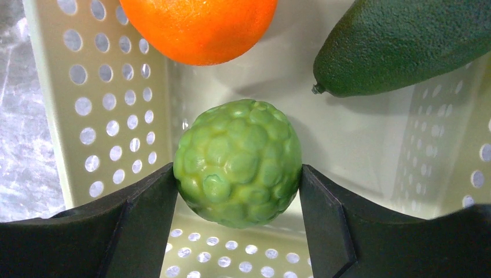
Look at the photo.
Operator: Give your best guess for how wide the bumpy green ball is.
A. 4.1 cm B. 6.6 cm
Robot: B. 6.6 cm
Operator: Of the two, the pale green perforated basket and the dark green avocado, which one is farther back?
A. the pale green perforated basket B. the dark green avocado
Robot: A. the pale green perforated basket
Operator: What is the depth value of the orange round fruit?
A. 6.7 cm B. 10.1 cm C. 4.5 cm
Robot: B. 10.1 cm
